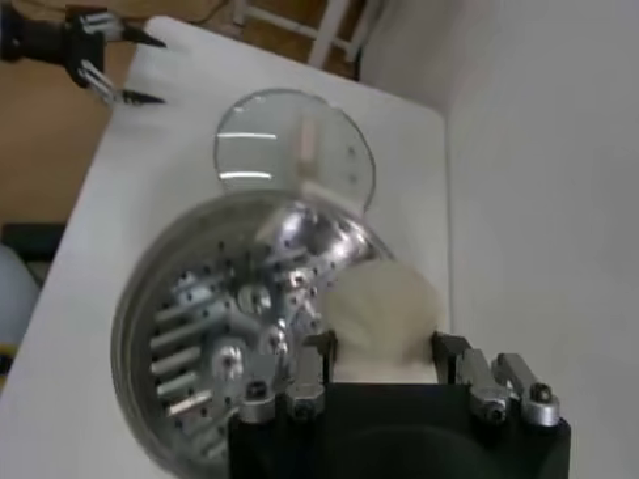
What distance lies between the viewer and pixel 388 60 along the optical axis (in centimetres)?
136.8

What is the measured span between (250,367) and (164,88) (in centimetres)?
51.1

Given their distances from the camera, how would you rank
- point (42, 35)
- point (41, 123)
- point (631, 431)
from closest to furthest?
point (631, 431), point (42, 35), point (41, 123)

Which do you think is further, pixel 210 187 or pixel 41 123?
pixel 41 123

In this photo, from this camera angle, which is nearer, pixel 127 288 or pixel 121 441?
pixel 127 288

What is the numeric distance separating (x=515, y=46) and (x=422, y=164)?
0.260 m

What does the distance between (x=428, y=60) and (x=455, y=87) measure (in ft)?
0.679

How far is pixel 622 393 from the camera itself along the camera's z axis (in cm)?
40.4

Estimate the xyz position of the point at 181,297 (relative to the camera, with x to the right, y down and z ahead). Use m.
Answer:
(-0.143, 0.061, 0.468)

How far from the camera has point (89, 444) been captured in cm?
52.9

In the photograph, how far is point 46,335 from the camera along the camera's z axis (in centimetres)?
56.4

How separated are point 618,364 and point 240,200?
42.7 cm

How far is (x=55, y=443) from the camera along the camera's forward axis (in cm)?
52.2

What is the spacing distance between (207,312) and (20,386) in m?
0.254

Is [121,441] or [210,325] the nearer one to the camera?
[210,325]

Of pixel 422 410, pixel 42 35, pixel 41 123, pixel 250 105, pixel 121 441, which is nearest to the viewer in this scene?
pixel 422 410

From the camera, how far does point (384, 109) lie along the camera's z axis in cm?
87.3

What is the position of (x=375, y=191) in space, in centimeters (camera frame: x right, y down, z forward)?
(10.3, -8.7, 78.6)

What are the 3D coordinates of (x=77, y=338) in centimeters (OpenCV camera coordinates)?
(-30.0, 12.4, 57.1)

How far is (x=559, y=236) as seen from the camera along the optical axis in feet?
1.737

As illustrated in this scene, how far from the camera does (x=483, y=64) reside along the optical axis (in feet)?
2.623

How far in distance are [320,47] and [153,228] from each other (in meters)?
1.085

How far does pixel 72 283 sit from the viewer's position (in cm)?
59.5
